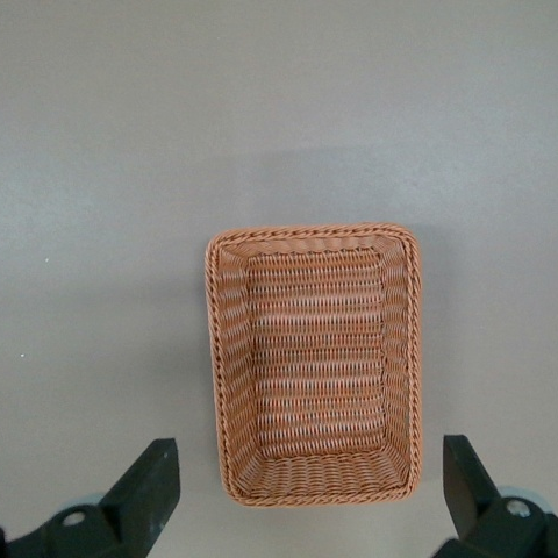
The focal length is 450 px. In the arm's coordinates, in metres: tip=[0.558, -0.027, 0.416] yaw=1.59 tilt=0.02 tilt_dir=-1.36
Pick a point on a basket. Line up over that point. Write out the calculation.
Basket: pixel (316, 305)
Spot straight below the gripper: (336, 289)
Offset right in the picture ≈ -0.025 m
Offset up in the picture ≈ -0.020 m
Picture right, in the arm's axes = (cos(yaw), sin(yaw)) = (cos(1.59), sin(1.59)) = (-0.019, 1.000)
Picture up, in the arm's axes = (-sin(yaw), cos(yaw)) = (-1.000, -0.019)
Move = offset right * picture right + offset up * picture up = -0.025 * (-0.019, 1.000) + (-0.020) * (-1.000, -0.019) = (0.020, -0.025) m
Target = tip + move = (0.558, -0.027) + (0.020, -0.025) = (0.578, -0.052) m
Length of the move = sqrt(0.020^2 + (-0.025)^2) = 0.032 m
Lined up already (within 0.02 m)? 0.032 >= 0.02, so no
